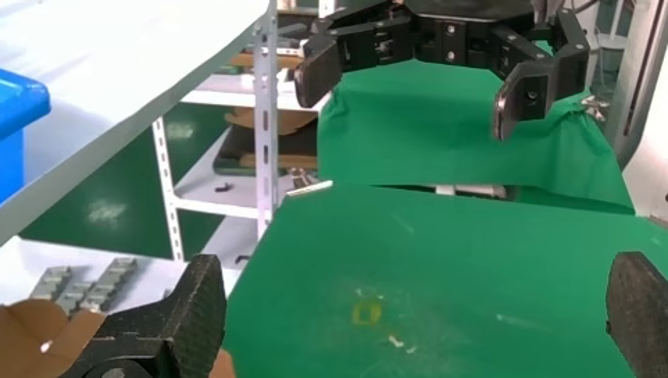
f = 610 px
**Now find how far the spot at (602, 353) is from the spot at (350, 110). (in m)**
Estimated: 0.854 meters.

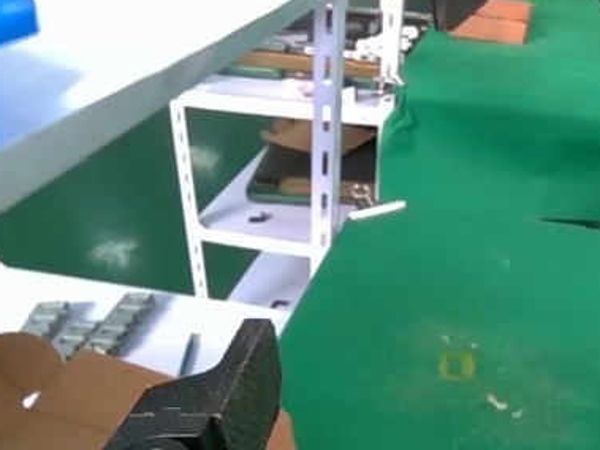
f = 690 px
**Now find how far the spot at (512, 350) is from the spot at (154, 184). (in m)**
Estimated: 2.004 meters.

